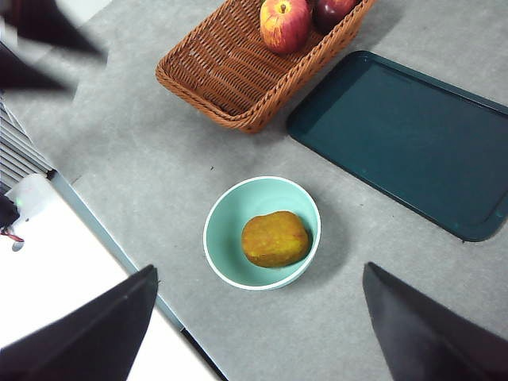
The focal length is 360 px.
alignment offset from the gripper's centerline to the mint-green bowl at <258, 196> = 0.003 metres left, 0.081 metres down
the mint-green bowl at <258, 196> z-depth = 0.403 metres
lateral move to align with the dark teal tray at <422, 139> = 0.186 metres right
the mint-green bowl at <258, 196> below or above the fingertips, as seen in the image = above
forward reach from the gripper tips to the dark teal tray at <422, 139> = 0.300 metres
